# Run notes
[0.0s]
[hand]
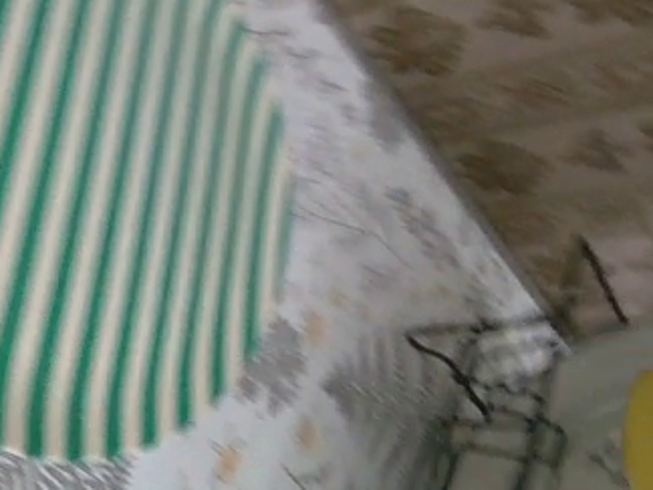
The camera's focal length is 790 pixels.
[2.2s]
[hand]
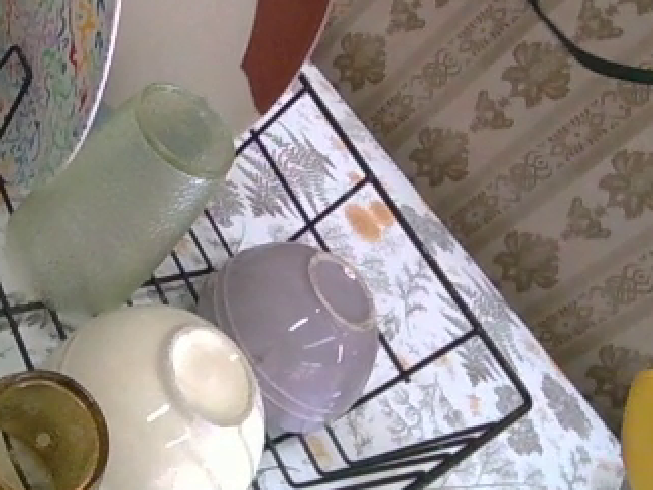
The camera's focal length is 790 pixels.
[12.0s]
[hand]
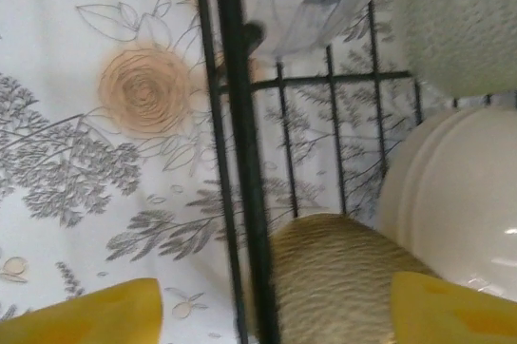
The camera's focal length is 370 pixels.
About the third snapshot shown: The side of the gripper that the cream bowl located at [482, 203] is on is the right.
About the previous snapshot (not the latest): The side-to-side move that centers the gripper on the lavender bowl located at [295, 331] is 1.7 inches to the right.
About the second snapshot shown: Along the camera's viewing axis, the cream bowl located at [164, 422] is 13.0 inches out.
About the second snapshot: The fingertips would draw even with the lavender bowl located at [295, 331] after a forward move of 10.5 inches.
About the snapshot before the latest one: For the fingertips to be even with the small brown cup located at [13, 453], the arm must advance 4.8 inches.
